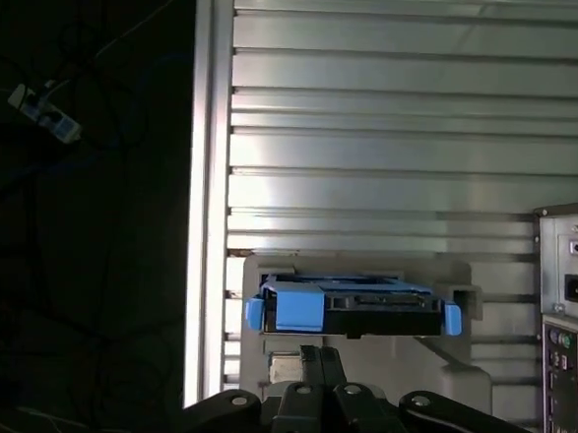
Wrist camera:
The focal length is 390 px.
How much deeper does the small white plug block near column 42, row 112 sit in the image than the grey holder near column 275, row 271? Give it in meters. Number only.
0.851
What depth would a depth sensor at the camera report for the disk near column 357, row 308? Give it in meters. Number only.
0.218
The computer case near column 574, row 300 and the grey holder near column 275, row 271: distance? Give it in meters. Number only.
0.266
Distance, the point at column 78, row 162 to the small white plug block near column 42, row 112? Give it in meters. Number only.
0.187
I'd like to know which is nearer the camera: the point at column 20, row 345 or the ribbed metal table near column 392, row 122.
ribbed metal table near column 392, row 122
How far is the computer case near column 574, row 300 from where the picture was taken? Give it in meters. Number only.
0.338
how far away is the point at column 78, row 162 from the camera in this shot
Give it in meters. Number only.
1.192
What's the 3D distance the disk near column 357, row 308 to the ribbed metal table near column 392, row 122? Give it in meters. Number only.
0.228
